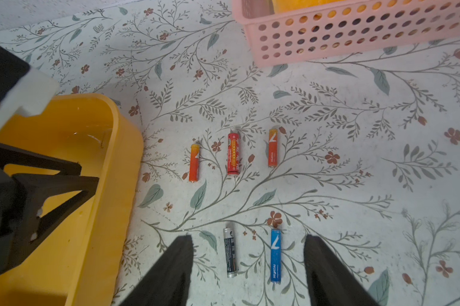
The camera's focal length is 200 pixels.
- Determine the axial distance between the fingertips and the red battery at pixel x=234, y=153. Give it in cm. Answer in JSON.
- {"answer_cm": 14.2}
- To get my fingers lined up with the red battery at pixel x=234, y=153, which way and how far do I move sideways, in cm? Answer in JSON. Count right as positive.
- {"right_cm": -1.8}
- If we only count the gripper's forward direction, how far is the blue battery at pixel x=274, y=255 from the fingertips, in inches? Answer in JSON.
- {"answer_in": 2.6}
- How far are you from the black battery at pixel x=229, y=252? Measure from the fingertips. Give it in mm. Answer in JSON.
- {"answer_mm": 129}
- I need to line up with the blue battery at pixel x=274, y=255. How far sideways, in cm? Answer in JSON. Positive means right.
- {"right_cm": 2.6}
